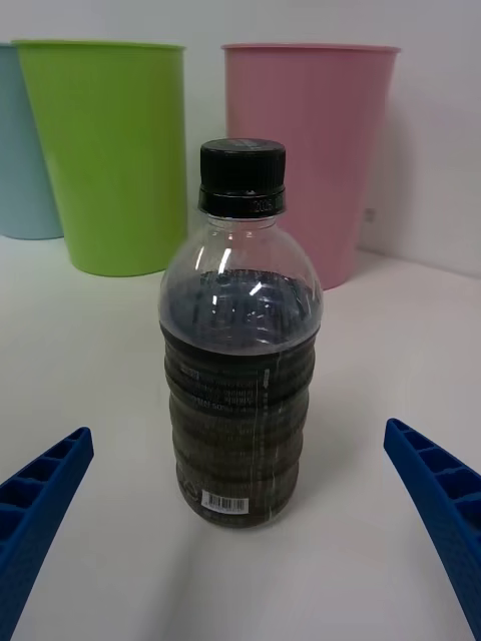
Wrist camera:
### Before I do anything, I need to know how wide the bottle is.
1. 6 cm
2. 3 cm
1

